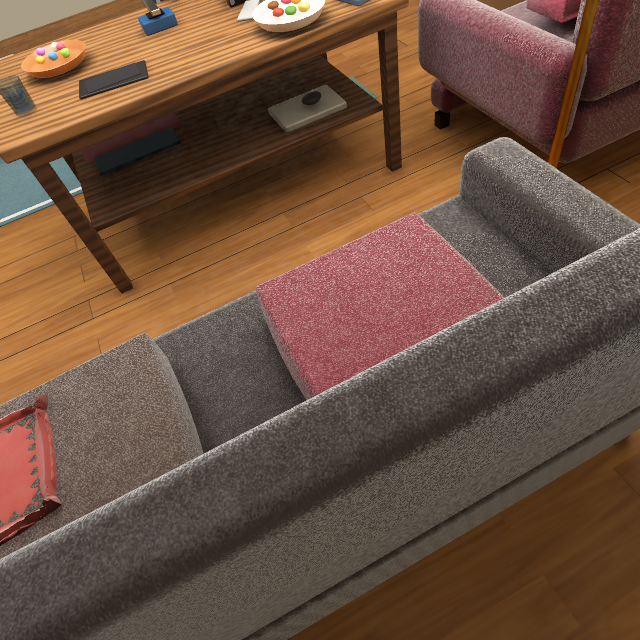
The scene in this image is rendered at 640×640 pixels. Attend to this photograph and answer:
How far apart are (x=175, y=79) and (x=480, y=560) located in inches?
72.71

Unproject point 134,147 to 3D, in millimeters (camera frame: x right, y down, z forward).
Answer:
(-892, -830, 2364)

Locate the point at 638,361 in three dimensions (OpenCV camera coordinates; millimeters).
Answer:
(534, 70, 825)

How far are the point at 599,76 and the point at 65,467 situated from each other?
1.964 meters

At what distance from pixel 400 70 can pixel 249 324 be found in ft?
7.867

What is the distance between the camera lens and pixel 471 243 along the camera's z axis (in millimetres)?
1479

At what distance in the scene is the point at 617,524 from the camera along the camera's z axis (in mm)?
1373

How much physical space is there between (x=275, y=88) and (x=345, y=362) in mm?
1918

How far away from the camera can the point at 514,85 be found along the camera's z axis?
1.809m

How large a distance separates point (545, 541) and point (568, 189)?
3.195 ft

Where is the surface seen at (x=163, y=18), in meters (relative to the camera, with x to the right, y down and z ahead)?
(-0.641, -1.235, 2.013)

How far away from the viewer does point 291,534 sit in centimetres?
65.2

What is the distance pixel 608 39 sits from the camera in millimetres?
1559

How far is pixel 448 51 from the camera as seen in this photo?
6.782ft

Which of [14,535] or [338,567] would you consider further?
[14,535]

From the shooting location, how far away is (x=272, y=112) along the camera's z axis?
2.318 metres

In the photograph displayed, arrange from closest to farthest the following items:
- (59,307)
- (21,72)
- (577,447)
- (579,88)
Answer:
(577,447), (579,88), (21,72), (59,307)

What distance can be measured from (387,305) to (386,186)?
1.373 meters

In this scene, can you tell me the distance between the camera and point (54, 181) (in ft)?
5.879

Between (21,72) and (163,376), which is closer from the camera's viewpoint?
(163,376)

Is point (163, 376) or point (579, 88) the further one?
point (579, 88)

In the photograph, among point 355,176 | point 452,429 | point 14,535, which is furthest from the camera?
point 355,176

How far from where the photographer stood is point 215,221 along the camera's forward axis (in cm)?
247.2
